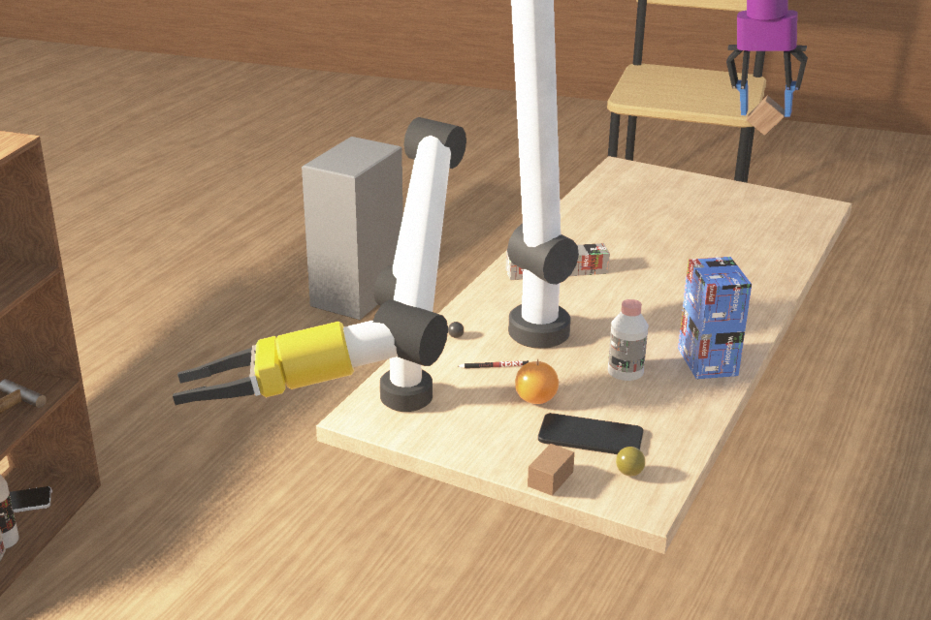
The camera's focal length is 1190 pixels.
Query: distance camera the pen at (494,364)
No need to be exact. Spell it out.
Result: Six feet
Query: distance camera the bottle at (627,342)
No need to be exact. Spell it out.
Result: Six feet
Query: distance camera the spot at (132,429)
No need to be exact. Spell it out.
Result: Nine feet
